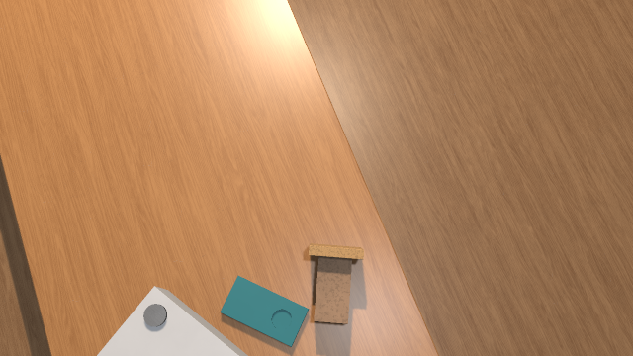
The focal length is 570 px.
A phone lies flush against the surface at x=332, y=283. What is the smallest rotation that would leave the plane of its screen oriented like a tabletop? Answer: 0 degrees
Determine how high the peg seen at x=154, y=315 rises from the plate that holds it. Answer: 7 millimetres
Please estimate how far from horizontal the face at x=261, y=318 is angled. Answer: 0 degrees
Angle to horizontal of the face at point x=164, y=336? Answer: 0 degrees
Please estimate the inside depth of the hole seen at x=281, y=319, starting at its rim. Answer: 4 millimetres
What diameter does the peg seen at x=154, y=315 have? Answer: 30 millimetres
